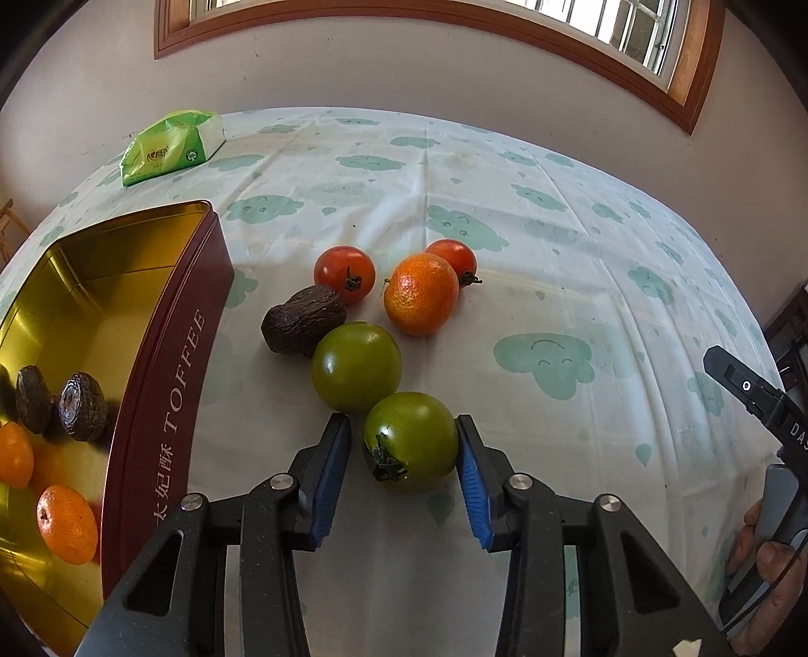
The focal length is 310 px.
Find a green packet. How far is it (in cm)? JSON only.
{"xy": [183, 140], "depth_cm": 23.8}
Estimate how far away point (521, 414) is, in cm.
14.2
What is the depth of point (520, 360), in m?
0.16
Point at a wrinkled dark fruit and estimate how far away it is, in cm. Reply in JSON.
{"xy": [293, 327], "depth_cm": 12.4}
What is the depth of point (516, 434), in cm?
13.6
